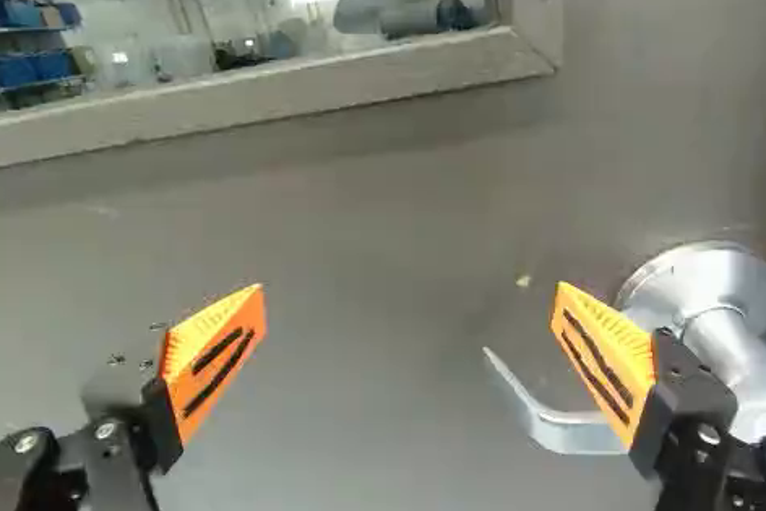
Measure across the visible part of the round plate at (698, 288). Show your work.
Physical size ≈ 3.8 cm
Endpoints: (698, 315), (699, 242)
Size in the image = √((699 − 698)² + (315 − 242)²) = 73 px
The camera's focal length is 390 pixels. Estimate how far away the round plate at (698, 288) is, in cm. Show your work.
Distance from the camera = focal length × physical size / size in the image = 390 × 3.8 / 73 = 20.3 cm
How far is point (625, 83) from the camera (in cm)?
17.0
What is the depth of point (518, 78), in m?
0.17
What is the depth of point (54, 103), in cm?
18.7
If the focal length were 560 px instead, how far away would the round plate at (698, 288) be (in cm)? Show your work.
Distance from the camera = focal length × physical size / size in the image = 560 × 3.8 / 73 = 29.2 cm
